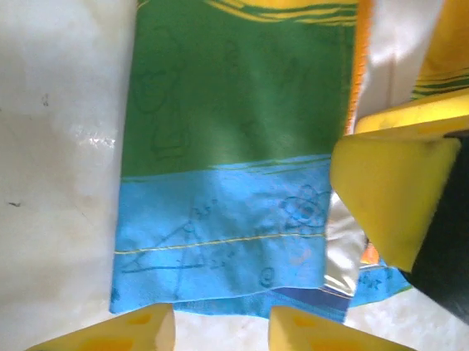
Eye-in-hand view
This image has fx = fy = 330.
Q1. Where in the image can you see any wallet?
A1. no wallet in this image

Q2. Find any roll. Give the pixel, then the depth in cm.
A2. not in frame

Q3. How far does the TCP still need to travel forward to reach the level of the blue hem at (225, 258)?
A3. 2.3 centimetres

